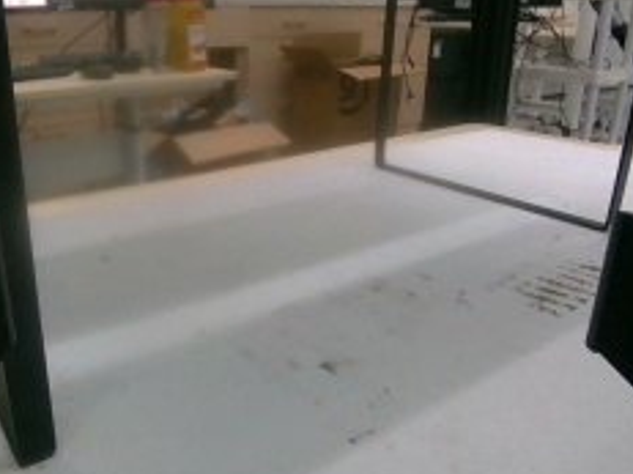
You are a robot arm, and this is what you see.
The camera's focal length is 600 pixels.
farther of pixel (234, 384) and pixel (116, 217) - pixel (116, 217)
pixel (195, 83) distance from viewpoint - 46.8 centimeters
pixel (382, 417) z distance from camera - 21.9 centimeters
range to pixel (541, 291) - 32.2 centimeters
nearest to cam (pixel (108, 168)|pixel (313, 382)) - pixel (313, 382)
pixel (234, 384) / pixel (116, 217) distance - 20.8 centimeters
